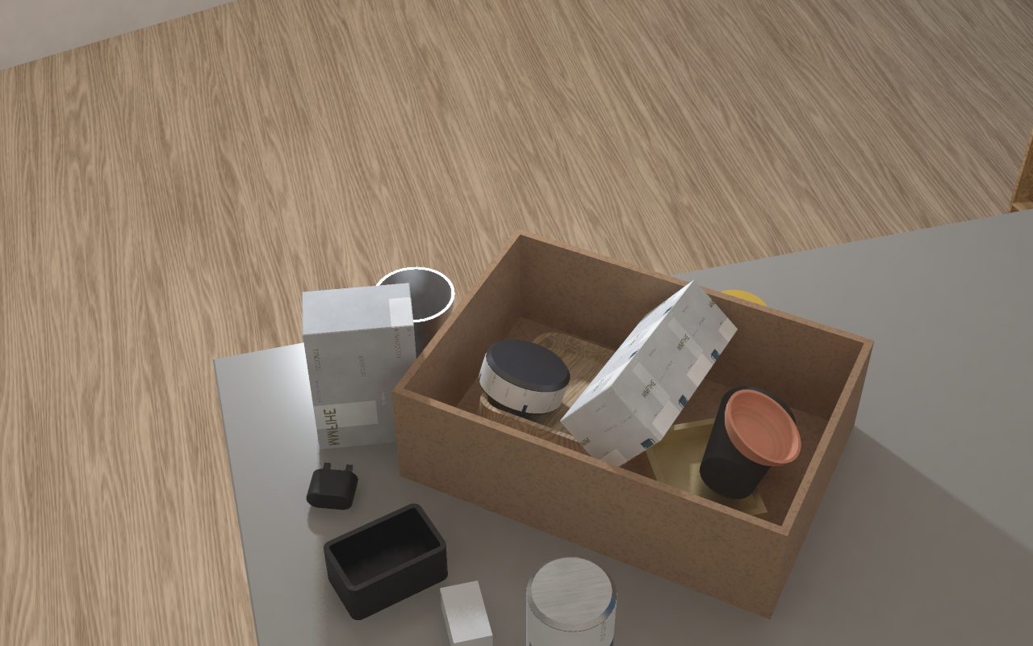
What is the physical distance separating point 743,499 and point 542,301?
1.025 ft

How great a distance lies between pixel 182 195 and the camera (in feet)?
10.545

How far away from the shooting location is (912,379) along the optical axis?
1.486m

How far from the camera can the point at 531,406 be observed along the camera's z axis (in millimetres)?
1349

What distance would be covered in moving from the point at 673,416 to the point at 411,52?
251.4 centimetres

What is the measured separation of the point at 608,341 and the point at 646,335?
7.49 inches

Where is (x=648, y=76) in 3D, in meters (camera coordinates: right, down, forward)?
(0.329, -0.615, 3.550)

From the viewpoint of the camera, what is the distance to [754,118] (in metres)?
3.420

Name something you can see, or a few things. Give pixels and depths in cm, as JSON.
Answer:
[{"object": "bowl", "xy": [761, 429], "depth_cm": 132.8}, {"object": "box", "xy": [650, 377], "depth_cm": 127.9}]

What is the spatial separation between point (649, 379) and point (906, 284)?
0.458 metres

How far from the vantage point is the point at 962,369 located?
1.497 m

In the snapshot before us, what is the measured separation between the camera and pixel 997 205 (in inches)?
125.09

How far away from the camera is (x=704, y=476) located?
1.340 metres

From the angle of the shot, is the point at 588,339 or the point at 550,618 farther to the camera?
the point at 588,339

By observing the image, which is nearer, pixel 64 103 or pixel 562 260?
pixel 562 260

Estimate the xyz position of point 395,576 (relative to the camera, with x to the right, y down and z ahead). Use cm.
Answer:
(-10.7, 22.5, 126.0)

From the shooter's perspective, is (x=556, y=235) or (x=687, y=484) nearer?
(x=687, y=484)

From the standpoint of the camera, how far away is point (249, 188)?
3230mm
